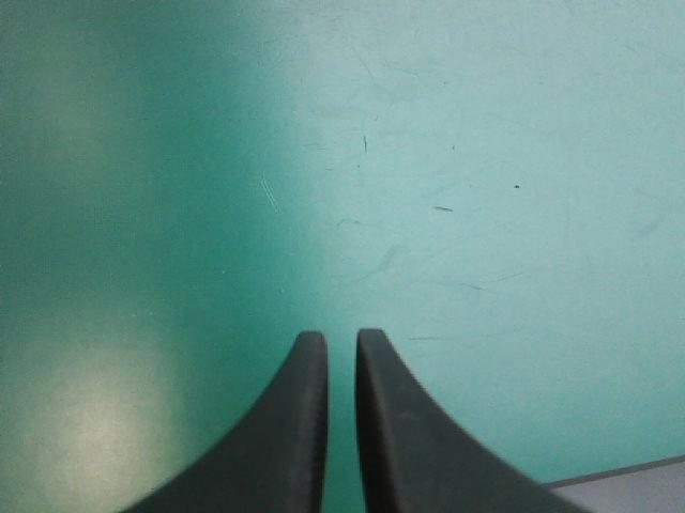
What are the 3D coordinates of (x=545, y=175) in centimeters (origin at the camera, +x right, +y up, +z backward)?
(9.9, 2.6, -25.6)

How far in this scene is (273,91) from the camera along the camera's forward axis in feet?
0.881

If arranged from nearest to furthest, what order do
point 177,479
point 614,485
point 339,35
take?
point 177,479 < point 614,485 < point 339,35

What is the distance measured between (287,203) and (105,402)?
11.8cm

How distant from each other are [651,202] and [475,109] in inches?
3.65

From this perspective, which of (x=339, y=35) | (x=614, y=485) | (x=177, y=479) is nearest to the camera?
(x=177, y=479)

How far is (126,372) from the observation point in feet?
0.765

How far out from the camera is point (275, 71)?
0.891ft

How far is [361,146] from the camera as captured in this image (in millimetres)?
260

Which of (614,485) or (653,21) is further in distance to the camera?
(653,21)

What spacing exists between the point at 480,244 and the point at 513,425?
0.262 feet

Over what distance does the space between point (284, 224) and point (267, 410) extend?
171 millimetres

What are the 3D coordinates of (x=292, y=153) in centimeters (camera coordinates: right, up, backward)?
(-2.2, 3.8, -26.0)

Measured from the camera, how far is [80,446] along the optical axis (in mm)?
226

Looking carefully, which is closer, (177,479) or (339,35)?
(177,479)

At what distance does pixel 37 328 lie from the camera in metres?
0.238

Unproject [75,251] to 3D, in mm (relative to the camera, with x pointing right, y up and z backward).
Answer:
(-122, -10, -247)

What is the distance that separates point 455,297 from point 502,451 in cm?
6.6

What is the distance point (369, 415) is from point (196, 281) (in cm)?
16.9

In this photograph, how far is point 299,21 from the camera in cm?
27.9

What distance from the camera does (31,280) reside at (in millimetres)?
244

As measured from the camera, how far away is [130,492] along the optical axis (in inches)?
8.71
